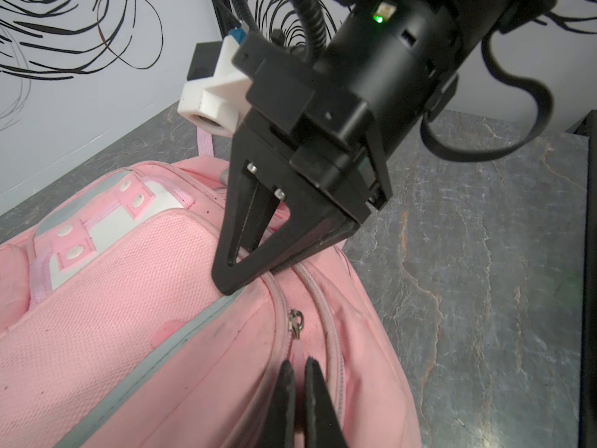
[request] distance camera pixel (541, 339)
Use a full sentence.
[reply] The distance from the camera to pixel (541, 339) comes out to 8.2 in.
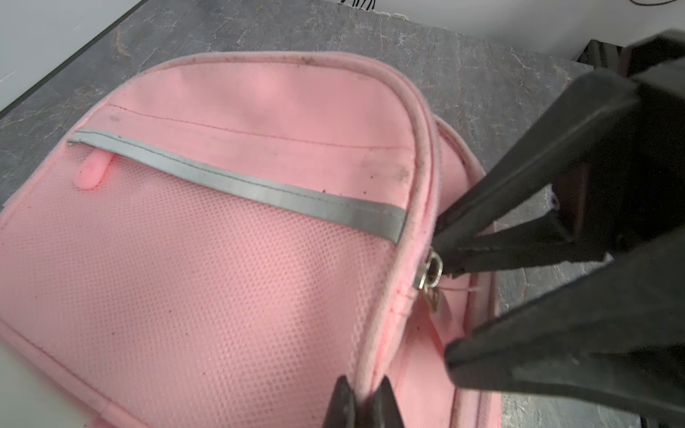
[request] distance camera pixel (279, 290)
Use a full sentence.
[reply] The distance from the camera to pixel (279, 290) comes out to 4.5 in.
